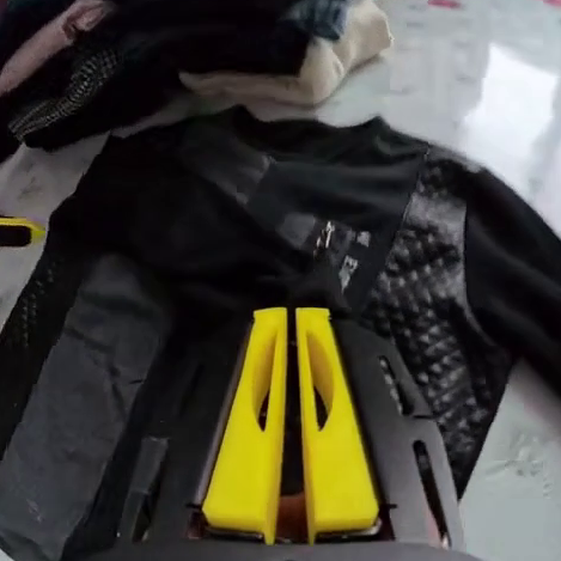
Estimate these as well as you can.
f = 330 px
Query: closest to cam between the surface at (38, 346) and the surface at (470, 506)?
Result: the surface at (470, 506)
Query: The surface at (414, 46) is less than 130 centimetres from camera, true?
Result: yes
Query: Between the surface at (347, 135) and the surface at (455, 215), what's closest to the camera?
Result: the surface at (455, 215)
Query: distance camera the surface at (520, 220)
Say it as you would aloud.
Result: thirty-three centimetres
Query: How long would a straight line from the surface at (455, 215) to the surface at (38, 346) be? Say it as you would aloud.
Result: fifty-seven centimetres
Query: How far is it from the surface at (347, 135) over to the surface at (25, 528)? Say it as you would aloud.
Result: sixty-eight centimetres
